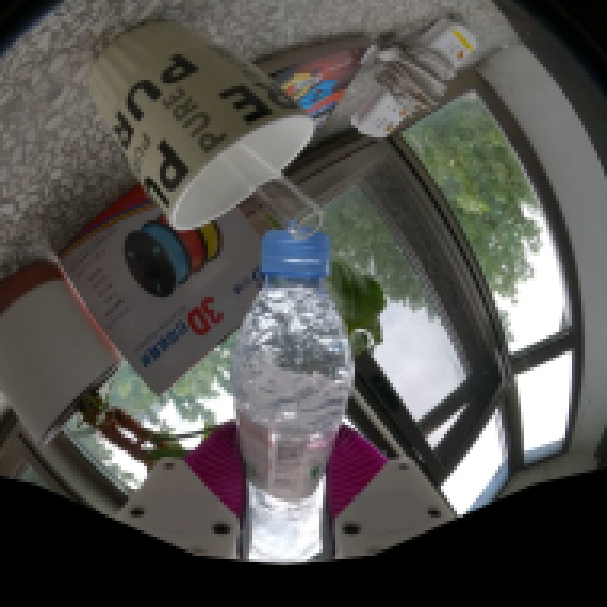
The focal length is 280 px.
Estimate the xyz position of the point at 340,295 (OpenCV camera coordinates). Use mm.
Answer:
(41, -9, 311)

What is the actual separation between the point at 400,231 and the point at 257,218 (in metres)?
0.610

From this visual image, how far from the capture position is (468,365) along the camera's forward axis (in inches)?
37.80

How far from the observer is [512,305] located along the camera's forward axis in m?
0.877

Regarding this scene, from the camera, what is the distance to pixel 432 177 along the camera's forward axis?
80.9 cm

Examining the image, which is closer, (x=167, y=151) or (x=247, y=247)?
(x=167, y=151)

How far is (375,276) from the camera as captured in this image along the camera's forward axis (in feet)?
2.537

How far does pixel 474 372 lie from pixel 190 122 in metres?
1.215

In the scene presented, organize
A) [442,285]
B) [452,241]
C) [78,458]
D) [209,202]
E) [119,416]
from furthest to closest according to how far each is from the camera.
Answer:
1. [442,285]
2. [452,241]
3. [78,458]
4. [119,416]
5. [209,202]

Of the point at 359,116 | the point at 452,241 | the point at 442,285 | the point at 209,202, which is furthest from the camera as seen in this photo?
the point at 442,285

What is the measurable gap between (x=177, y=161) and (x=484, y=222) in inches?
39.90

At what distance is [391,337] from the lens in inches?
31.48

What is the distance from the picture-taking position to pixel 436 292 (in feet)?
2.819

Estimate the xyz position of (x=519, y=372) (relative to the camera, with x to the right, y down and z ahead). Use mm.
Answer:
(984, 296, 939)

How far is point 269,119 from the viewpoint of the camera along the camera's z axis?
0.286 feet

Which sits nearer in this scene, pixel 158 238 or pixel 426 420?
pixel 158 238

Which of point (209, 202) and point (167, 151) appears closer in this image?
point (167, 151)

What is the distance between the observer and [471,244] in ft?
2.806

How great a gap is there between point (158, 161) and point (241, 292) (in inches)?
8.60

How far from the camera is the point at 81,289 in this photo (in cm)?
23.5

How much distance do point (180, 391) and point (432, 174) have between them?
1000 millimetres

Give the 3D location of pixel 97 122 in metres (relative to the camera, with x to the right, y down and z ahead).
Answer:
(-0.149, -0.138, 0.127)

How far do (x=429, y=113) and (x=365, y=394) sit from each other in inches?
34.53
